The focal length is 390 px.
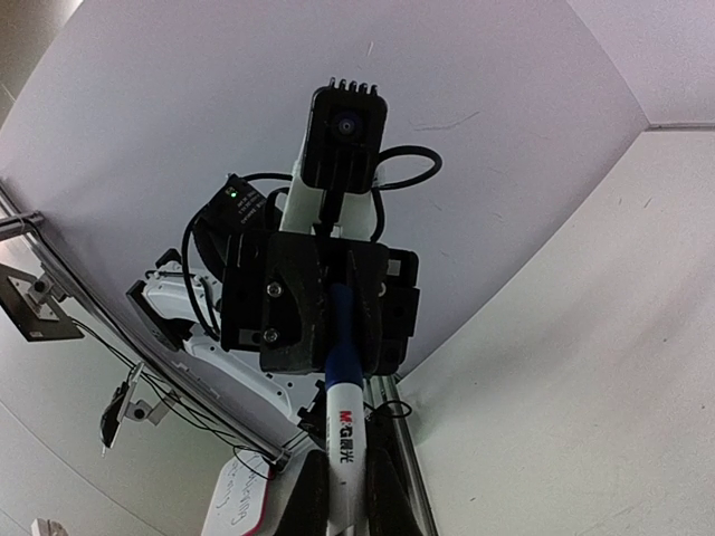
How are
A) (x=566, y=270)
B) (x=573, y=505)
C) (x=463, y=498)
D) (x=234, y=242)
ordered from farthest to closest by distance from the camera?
1. (x=566, y=270)
2. (x=463, y=498)
3. (x=573, y=505)
4. (x=234, y=242)

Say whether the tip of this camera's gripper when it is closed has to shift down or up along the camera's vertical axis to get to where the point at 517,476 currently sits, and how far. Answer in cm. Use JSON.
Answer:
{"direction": "down", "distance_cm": 17.3}

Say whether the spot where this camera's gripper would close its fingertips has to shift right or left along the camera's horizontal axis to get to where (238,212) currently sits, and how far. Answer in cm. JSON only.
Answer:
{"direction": "left", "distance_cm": 8.7}

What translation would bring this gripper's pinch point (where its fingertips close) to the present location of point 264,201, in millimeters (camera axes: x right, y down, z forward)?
(-67, -103, 194)

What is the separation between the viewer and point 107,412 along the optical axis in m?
0.594

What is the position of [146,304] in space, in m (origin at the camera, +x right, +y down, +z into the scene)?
(-0.302, 0.052, 0.521)

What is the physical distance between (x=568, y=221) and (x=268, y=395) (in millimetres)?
583

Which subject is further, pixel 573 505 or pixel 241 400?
pixel 241 400

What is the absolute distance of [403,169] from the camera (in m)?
0.628

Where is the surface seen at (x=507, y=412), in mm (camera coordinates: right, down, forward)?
(199, 180, 434)

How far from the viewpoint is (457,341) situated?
646 millimetres

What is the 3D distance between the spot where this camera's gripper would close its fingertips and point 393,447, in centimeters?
48.4

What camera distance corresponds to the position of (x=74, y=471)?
47.50 inches

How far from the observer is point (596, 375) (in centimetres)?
36.1

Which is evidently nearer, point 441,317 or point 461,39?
point 461,39

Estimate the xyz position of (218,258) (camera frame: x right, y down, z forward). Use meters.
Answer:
(-0.106, -0.009, 0.301)

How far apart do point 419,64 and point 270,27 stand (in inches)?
10.20

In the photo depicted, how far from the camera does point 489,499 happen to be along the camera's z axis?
13.84 inches

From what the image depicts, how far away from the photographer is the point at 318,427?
0.479 meters

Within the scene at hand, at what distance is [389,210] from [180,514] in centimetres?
151.2

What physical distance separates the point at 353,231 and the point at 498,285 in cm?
56.3

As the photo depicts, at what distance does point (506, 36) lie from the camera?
568 millimetres

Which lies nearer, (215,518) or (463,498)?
(463,498)

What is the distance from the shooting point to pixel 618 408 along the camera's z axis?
12.09 inches

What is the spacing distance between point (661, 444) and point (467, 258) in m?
0.475

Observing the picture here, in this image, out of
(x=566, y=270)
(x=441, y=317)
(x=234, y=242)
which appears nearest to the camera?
(x=234, y=242)

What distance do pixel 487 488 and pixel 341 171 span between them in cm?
38.3
